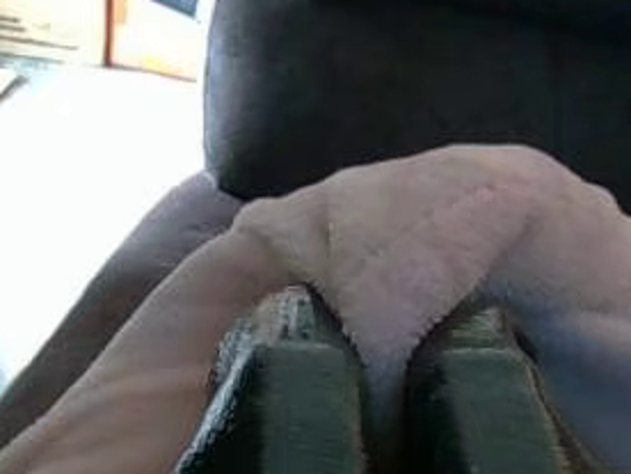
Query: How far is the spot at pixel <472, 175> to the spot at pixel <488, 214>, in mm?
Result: Around 7 mm.
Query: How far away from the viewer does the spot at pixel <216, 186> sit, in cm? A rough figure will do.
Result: Around 78 cm.
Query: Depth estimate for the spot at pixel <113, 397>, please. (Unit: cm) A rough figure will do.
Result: Around 11 cm.
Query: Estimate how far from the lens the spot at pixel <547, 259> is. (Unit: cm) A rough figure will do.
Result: Around 10 cm.
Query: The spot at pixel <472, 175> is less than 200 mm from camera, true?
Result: Yes.
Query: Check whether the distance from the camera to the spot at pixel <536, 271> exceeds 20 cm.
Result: No.
